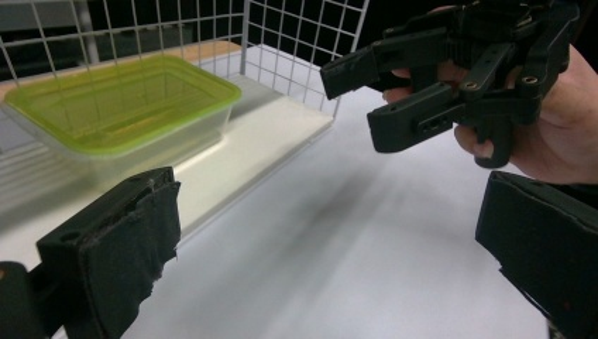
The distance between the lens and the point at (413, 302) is 8.8 inches.
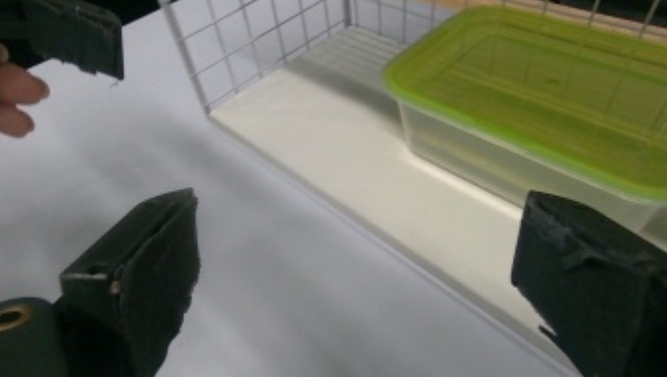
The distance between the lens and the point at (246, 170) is 11.4 inches.
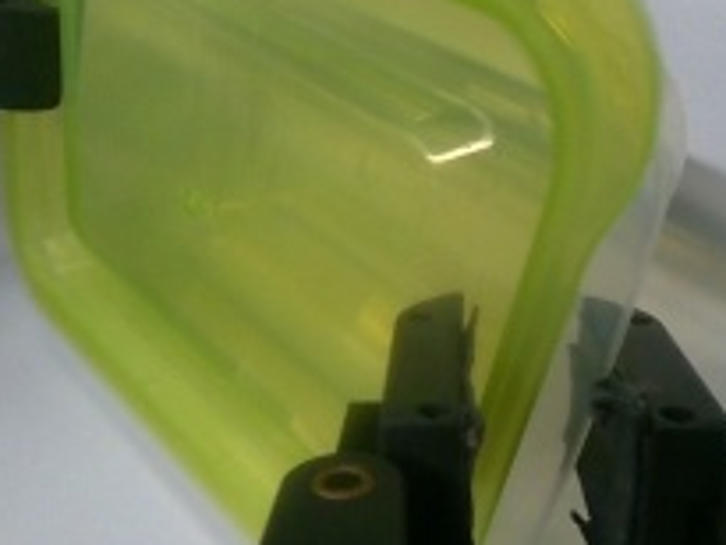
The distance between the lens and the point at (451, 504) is 2.9 inches.
